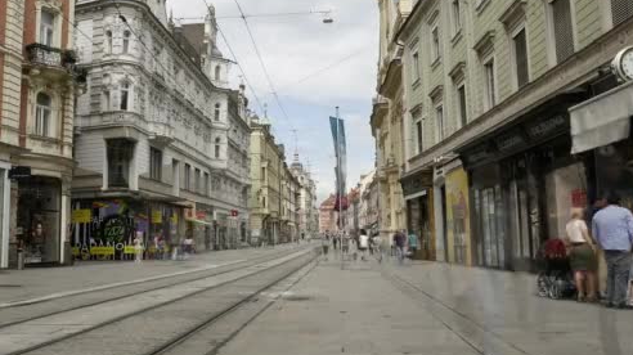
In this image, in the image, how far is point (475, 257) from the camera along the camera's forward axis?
2103 cm

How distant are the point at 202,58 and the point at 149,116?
2074 cm

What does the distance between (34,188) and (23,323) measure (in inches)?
764

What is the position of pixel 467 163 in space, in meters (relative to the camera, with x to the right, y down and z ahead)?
(5.03, -0.45, 20.53)

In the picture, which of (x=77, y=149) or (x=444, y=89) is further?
(x=77, y=149)

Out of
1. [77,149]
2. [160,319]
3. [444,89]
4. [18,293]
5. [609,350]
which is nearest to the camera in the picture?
[609,350]

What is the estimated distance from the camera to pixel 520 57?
1714 cm

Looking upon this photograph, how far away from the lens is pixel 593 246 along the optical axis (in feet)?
32.3

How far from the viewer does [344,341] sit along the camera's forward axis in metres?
7.18

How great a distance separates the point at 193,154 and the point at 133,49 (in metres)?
14.5

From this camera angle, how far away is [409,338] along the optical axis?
7361mm

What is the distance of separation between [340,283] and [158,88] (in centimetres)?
2791

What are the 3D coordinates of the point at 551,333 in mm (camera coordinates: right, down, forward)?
(2777, 1848, 7377)

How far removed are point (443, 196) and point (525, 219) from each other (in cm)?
889

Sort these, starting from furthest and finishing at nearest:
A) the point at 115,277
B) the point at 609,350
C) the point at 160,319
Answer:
the point at 115,277 → the point at 160,319 → the point at 609,350

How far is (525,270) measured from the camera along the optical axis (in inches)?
658

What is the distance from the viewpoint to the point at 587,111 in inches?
301

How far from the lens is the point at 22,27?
943 inches

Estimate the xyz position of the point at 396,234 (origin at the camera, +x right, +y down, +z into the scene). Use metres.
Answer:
(3.60, 2.56, 27.59)

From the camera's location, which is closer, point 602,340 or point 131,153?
point 602,340

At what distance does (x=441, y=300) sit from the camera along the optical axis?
1147 cm

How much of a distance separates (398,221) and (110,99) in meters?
20.1
